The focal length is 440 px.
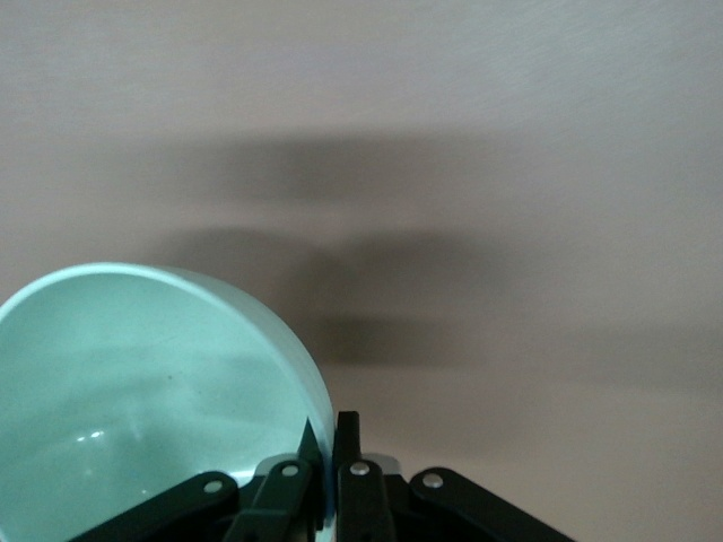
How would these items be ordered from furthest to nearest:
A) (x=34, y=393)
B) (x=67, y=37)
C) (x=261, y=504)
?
1. (x=67, y=37)
2. (x=34, y=393)
3. (x=261, y=504)

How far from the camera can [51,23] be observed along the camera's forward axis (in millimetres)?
202

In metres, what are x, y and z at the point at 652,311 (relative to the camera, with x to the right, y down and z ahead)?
(0.133, 0.018, 0.200)

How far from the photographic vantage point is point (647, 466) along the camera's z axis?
0.23 m

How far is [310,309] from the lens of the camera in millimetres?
230

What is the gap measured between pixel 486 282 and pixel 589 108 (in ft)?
0.28

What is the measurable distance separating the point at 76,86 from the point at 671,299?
0.979ft

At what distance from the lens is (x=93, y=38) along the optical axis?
20.1 centimetres

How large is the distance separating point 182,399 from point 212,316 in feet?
0.14

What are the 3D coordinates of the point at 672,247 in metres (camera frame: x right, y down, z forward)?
(0.135, -0.011, 0.189)

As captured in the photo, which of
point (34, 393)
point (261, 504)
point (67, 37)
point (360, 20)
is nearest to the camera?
point (261, 504)

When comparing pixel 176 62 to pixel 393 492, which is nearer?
pixel 393 492

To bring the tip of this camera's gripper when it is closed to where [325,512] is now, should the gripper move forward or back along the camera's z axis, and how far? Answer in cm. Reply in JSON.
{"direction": "back", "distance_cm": 3.6}

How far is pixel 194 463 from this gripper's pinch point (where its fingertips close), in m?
0.07

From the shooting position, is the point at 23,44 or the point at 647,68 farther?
the point at 23,44

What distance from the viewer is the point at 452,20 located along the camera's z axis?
0.570 feet

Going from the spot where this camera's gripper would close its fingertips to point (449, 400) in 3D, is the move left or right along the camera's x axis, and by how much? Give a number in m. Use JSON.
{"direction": "right", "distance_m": 0.056}

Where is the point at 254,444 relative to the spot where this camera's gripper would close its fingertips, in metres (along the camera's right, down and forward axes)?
(-0.037, 0.015, 0.025)

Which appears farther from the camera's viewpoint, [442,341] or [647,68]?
[442,341]

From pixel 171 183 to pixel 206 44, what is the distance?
68 mm

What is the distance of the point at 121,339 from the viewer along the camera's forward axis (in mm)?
173

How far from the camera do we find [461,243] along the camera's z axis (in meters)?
0.20

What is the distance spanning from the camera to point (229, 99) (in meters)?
0.20

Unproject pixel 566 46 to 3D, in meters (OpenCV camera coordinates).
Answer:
(0.079, -0.089, 0.170)

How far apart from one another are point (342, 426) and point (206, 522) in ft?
0.17

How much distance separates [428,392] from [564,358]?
0.232 ft

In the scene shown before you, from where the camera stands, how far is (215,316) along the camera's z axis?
175 mm
